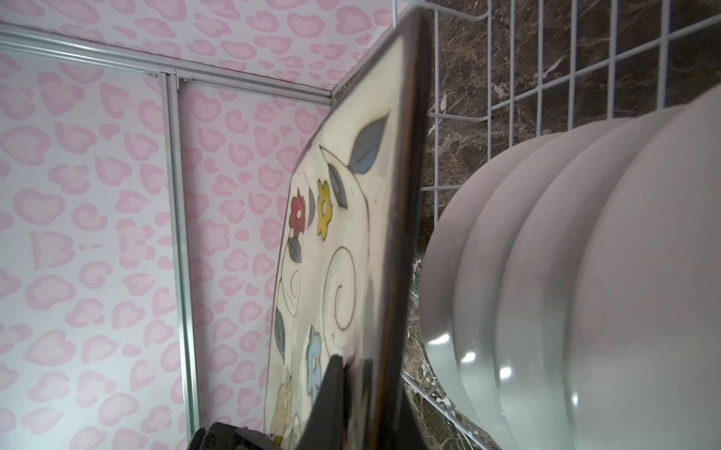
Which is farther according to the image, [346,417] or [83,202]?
[83,202]

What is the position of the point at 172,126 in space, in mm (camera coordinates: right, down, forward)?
(-436, -217, 589)

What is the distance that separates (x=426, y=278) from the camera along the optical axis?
149mm

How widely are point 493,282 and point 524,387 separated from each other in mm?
44

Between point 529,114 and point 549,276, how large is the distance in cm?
23.6

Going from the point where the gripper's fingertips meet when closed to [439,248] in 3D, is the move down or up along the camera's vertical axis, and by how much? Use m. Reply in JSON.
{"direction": "up", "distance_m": 0.039}

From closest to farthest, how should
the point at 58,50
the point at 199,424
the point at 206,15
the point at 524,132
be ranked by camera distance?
1. the point at 524,132
2. the point at 206,15
3. the point at 58,50
4. the point at 199,424

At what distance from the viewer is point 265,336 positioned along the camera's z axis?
2.425ft

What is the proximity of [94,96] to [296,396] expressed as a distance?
75.3cm

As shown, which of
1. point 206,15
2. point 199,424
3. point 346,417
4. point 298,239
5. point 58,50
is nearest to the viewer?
point 346,417

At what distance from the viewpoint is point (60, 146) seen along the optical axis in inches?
20.63

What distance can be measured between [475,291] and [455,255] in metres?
0.019

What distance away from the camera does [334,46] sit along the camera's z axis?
0.552 meters

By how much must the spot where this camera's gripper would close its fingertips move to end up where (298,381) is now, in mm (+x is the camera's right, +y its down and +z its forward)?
(-33, 33, 49)

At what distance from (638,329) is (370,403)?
0.279 ft

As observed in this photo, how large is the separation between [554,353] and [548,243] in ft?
0.132

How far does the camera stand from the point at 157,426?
627 millimetres

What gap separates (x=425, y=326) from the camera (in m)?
0.155

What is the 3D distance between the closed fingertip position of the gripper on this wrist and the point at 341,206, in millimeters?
59

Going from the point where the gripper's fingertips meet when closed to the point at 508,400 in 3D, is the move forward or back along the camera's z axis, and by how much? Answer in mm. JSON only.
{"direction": "forward", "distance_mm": 23}

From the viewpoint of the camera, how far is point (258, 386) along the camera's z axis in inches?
29.00

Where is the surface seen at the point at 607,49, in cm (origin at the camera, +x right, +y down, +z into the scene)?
(20.8, -13.8, 21.0)

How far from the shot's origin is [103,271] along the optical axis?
56.6 cm

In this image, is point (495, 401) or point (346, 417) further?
point (495, 401)

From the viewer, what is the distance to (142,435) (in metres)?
0.614

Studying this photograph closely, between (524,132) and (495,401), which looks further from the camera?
(524,132)

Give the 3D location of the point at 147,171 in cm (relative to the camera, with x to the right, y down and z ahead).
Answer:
(-49.5, -12.0, 59.0)
